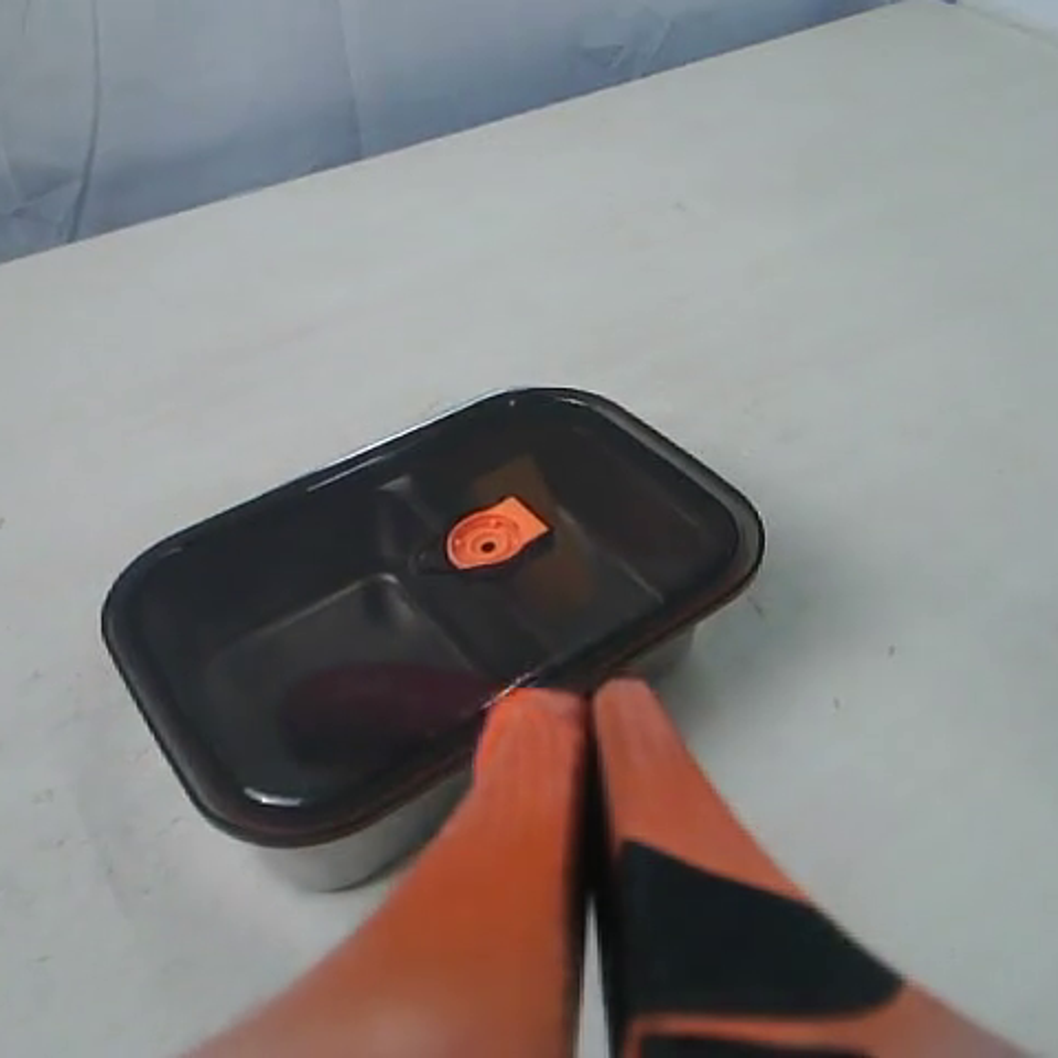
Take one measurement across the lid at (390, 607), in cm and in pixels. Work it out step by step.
Physical size ~ 22.5 cm
Endpoints: (162, 742), (671, 443)
Size in pixels = sqrt((671 - 162)**2 + (742 - 443)**2) = 590 px
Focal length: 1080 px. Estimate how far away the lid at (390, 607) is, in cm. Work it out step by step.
Distance from the camera = focal length * physical size / size in pixels = 1080 * 22.5 / 590 = 41.2 cm
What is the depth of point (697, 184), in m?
0.77
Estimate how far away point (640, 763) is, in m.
0.10
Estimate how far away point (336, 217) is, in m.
0.73
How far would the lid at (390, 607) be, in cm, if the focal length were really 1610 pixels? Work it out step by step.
Distance from the camera = focal length * physical size / size in pixels = 1610 * 22.5 / 590 = 61.4 cm
